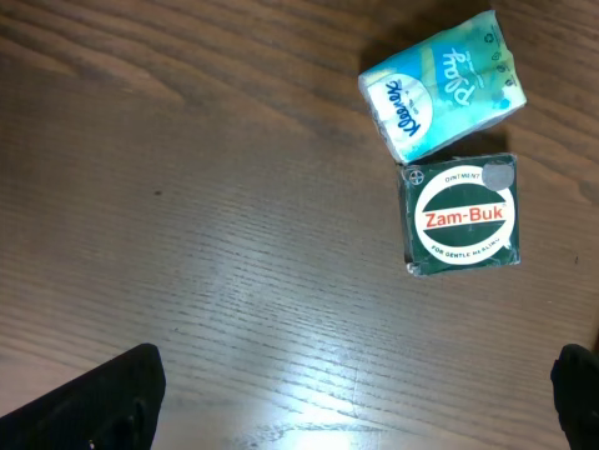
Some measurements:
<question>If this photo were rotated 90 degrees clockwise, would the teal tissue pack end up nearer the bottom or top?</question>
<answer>bottom</answer>
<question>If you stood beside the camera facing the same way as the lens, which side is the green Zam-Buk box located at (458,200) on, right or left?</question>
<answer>right</answer>
